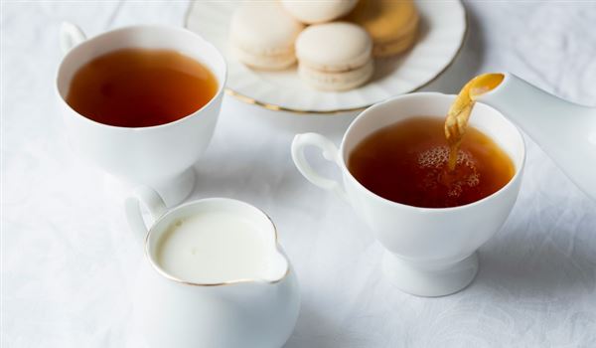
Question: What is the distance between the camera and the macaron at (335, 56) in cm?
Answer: About 79.5cm

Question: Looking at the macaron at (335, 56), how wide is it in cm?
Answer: About 4.4cm

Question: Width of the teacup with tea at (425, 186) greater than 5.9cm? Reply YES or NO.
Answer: YES

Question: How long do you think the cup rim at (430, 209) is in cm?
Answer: About 8.6cm

